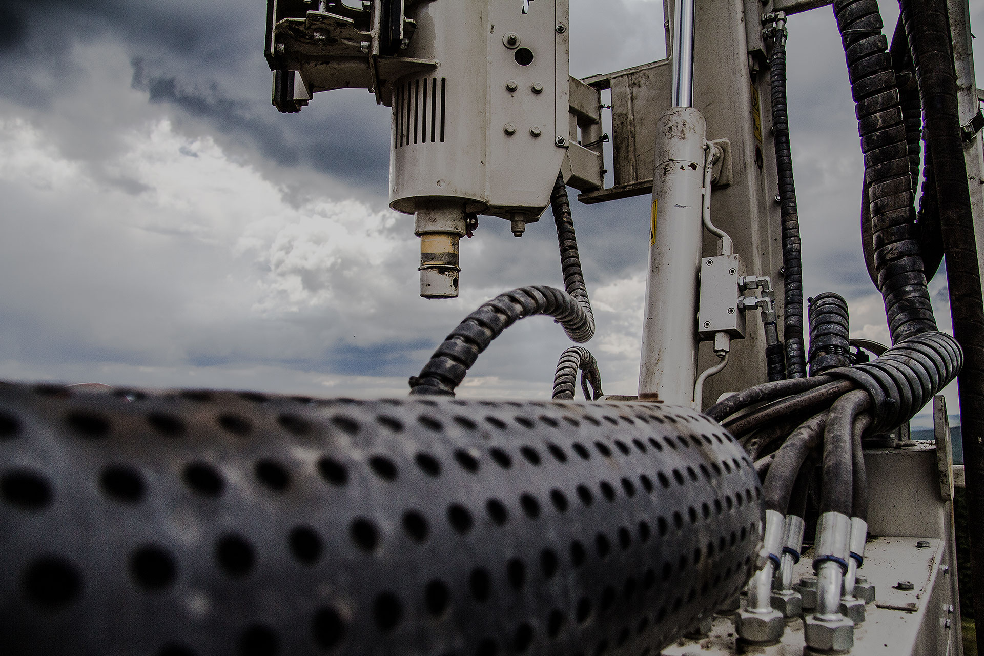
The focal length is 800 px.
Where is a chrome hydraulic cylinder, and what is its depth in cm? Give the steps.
Position in the image: (674, 261)
Opposite edges: (668, 402), (683, 107)
Span in pixels = √((683 - 668)² + (402 - 107)²) = 295 px
True span ≈ 62.0 cm
Depth = focal length × true span / span in pixels = 800 × 62.0 / 295 = 168.1 cm
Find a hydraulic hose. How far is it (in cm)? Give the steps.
Position in the image: (788, 207)
Opposite edges: (779, 19), (797, 376)
Span in pixels = √((797 - 779)² + (376 - 19)²) = 357 px
True span ≈ 92.1 cm
Depth = focal length × true span / span in pixels = 800 × 92.1 / 357 = 206.4 cm
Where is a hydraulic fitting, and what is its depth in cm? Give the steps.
Position in the image: (762, 590)
Opposite edges: (756, 642), (775, 511)
Span in pixels = √((775 - 756)² + (642 - 511)²) = 132 px
True span ≈ 15.5 cm
Depth = focal length × true span / span in pixels = 800 × 15.5 / 132 = 93.9 cm
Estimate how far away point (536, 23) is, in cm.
180.8
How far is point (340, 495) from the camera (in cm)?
58.1
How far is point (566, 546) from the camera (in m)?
0.643
